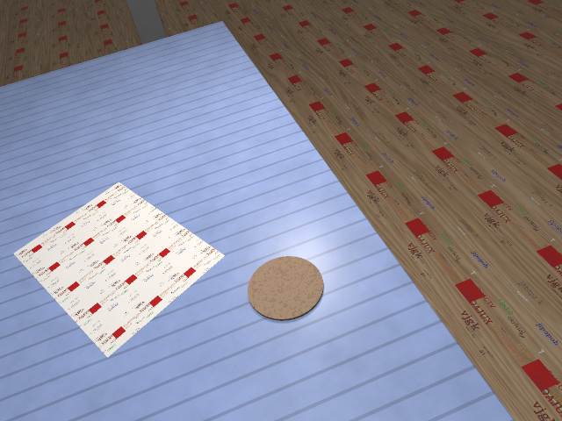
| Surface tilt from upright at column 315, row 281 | 90° |
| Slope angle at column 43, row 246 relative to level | 0° |
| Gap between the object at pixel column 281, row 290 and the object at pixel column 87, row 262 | 0.061 m |
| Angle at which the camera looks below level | 44° |
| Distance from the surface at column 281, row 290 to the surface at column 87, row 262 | 0.319 m |
